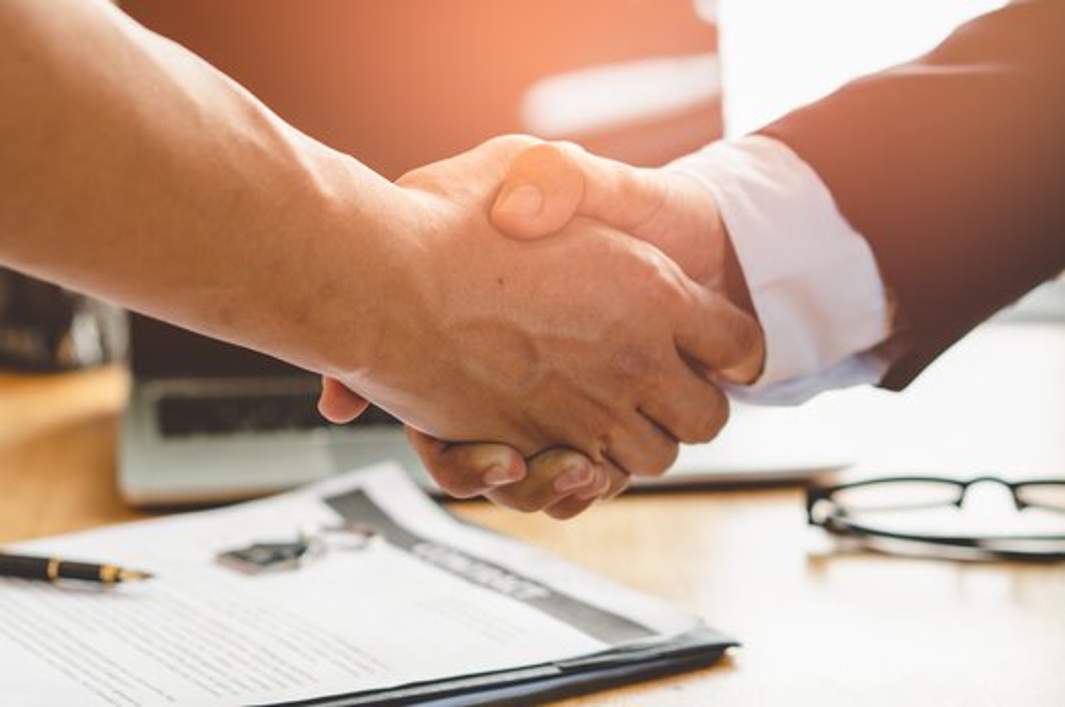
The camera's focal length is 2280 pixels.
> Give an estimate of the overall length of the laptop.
About 29.2 cm.
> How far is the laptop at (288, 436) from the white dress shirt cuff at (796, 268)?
About 22.1 cm.
